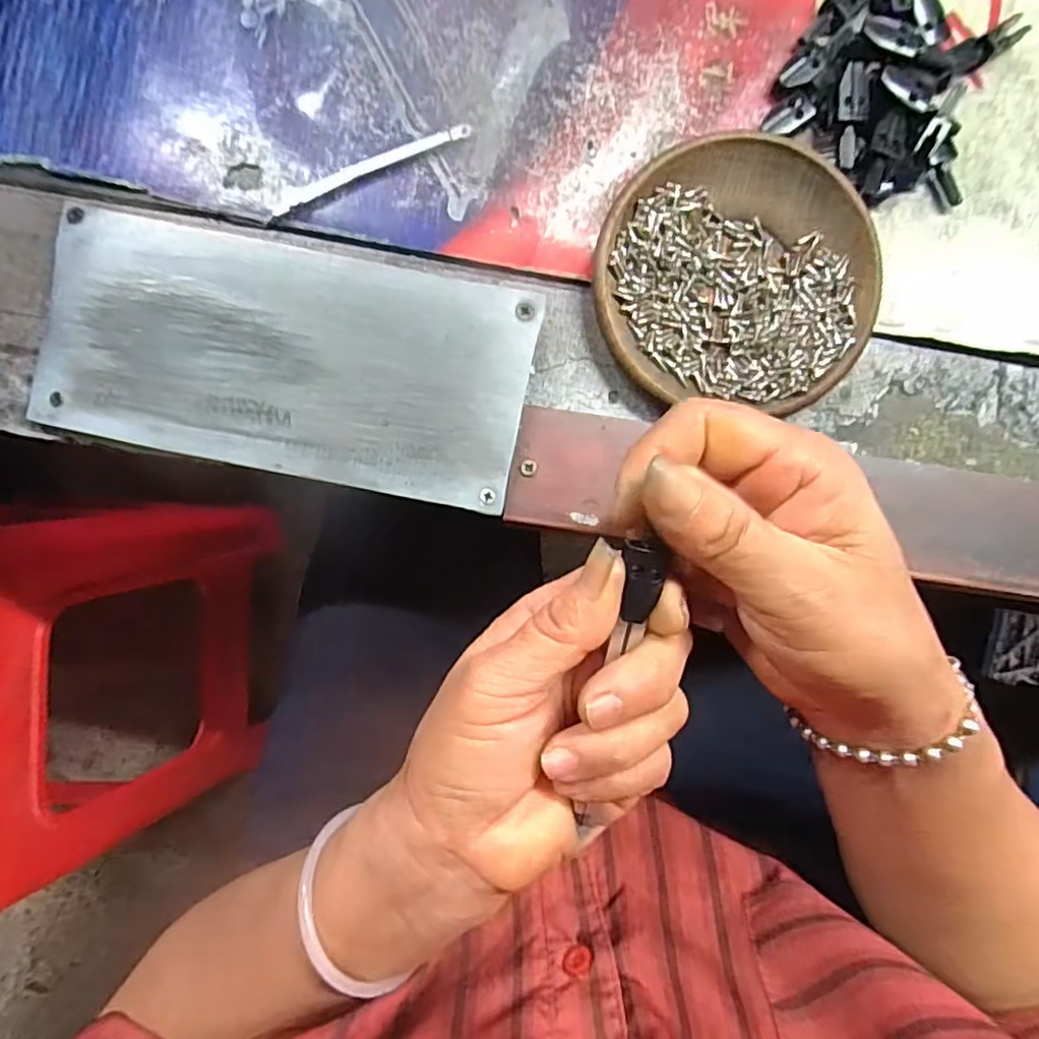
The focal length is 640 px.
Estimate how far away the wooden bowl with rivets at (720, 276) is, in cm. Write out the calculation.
Endpoints: (592, 278), (883, 278)
True size: about 12.2 cm
Size in pixels = 883 - 592 = 291 px
Distance from the camera = focal length * true size / size in pixels = 640 * 12.2 / 291 = 26.8 cm
